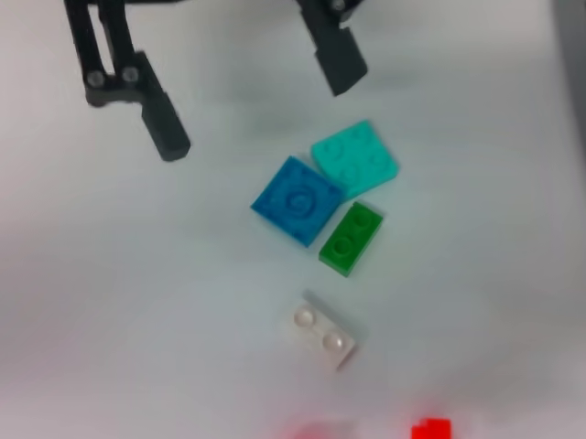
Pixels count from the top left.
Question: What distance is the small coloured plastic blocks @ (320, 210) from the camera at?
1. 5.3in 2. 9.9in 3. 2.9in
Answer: 2

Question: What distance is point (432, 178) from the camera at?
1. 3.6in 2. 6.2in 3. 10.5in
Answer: 3

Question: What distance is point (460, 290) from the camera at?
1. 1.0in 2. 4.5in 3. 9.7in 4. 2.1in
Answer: 3

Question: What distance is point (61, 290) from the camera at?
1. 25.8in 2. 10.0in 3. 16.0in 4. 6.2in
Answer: 2

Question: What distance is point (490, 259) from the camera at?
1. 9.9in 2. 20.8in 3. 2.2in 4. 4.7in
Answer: 1

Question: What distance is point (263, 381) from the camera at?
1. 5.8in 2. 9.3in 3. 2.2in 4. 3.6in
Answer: 2

